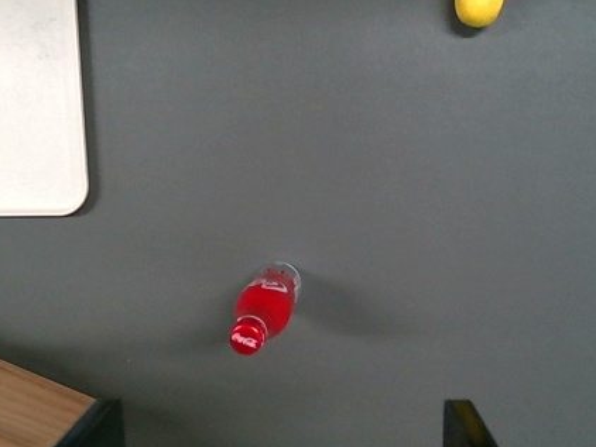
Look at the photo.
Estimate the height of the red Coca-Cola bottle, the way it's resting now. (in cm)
17.9
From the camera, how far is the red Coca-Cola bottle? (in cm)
48.3
